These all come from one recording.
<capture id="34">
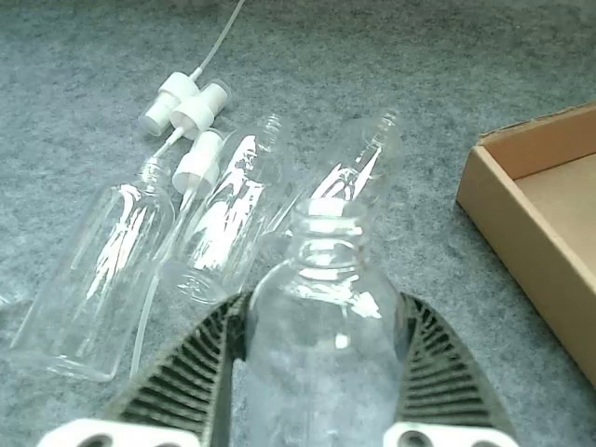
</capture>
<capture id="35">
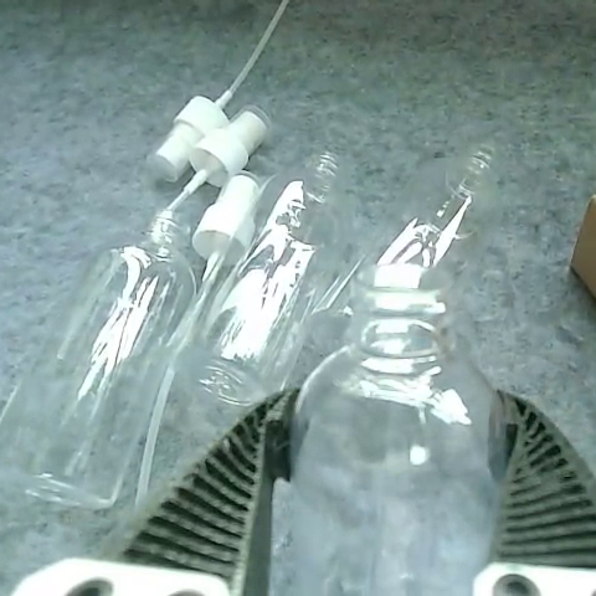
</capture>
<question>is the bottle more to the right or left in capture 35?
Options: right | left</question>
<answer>left</answer>
